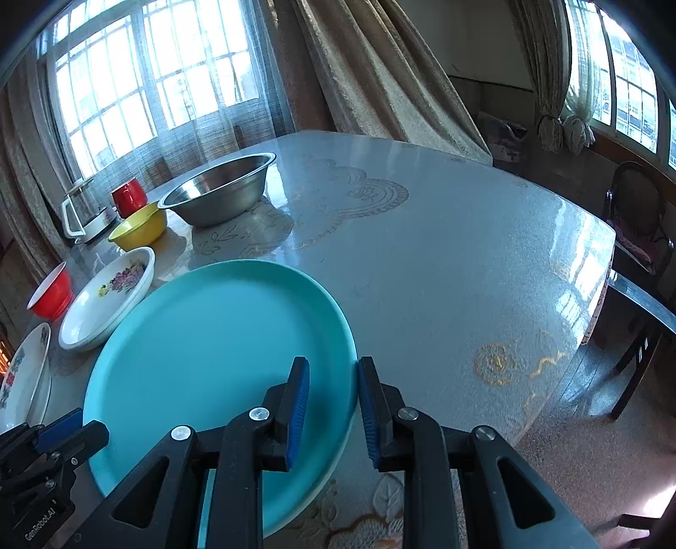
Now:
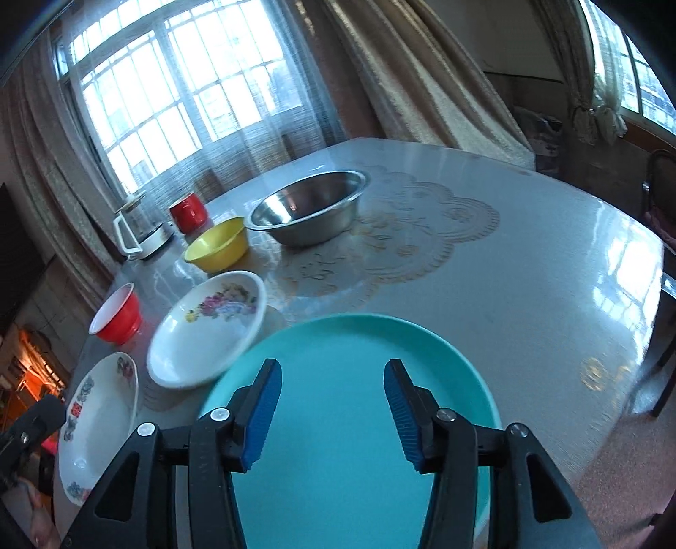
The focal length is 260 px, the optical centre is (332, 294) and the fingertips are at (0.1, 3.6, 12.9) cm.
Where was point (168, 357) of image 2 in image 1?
[77, 326]
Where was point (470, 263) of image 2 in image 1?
[354, 237]
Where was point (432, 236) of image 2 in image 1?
[325, 213]
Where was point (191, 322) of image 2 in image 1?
[102, 296]
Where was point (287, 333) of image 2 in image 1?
[157, 293]
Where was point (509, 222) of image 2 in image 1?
[417, 200]
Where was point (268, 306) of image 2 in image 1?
[157, 279]
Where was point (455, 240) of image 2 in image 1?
[348, 216]
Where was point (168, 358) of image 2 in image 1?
[77, 327]
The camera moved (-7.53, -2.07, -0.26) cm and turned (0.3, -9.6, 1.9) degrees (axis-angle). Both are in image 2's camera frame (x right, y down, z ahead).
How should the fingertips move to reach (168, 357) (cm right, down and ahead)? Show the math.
In image 1: (77, 326)
Lens distortion: too large to triangulate
Depth: about 22.9 cm
Right of the camera: about -17.3 cm
Down from the camera: about 6.7 cm
Offset = (right, down, depth) - fingertips = (-17.3, 6.7, 22.9) - (0.1, 3.6, 12.9) = (-17.4, 3.1, 10.0) cm
Between the fingers? no
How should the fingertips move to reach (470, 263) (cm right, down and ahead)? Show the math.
In image 1: (354, 237)
Lens distortion: too large to triangulate
Depth: about 21.8 cm
Right of the camera: about 13.0 cm
Down from the camera: about -2.9 cm
Offset = (right, down, depth) - fingertips = (13.0, -2.9, 21.8) - (0.1, 3.6, 12.9) = (12.9, -6.5, 8.9) cm
Between the fingers? no
